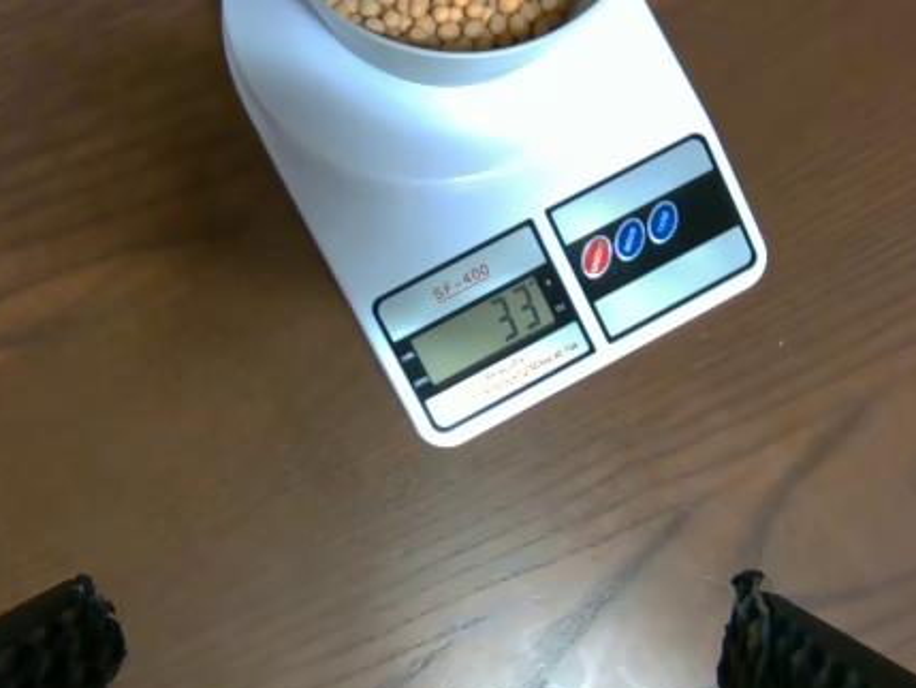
how much distance between gripper fingers and the scale near column 656, row 129
Roughly is fine. Answer in a sentence.
Distance is 23 cm.
